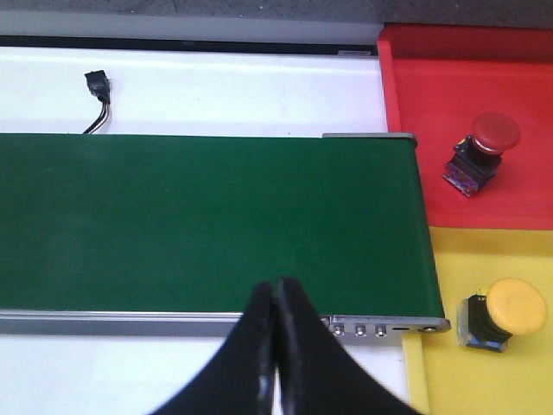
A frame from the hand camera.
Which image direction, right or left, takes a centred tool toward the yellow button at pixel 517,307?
right

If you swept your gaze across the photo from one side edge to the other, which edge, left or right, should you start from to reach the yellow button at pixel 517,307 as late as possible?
left

